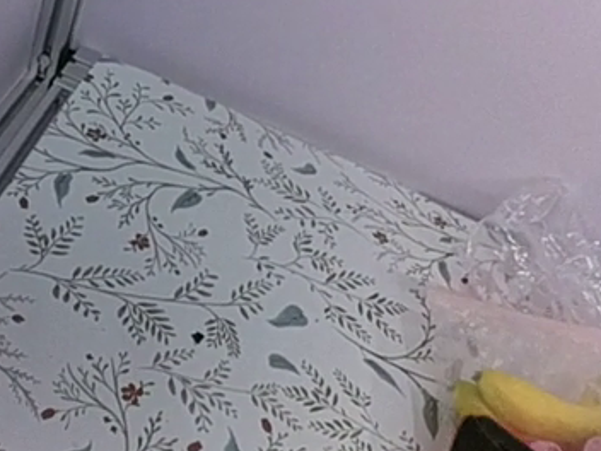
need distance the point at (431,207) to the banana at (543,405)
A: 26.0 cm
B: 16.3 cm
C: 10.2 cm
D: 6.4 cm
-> A
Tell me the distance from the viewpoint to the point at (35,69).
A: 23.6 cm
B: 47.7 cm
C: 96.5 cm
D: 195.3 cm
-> B
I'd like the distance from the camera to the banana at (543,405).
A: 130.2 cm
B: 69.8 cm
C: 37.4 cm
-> C
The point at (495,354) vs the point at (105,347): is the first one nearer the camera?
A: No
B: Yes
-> A
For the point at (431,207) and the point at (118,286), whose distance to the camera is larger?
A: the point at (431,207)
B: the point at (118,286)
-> A
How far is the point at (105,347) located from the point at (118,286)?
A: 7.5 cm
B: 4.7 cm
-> B
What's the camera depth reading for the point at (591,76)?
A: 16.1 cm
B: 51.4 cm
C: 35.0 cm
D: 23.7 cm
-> B
